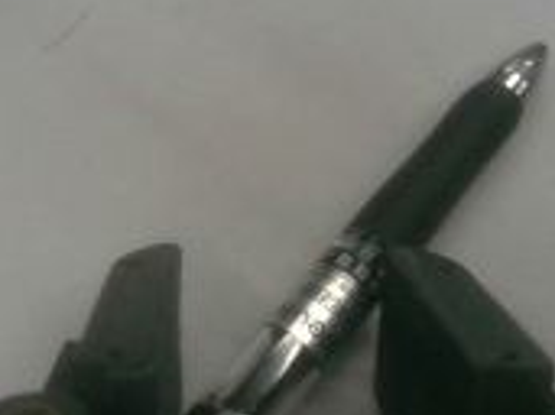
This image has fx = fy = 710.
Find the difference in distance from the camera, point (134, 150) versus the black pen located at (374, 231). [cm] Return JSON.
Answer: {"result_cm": 2.2}
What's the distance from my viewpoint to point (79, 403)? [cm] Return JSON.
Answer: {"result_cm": 6.6}
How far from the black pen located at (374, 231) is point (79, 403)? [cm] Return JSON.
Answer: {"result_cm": 5.3}
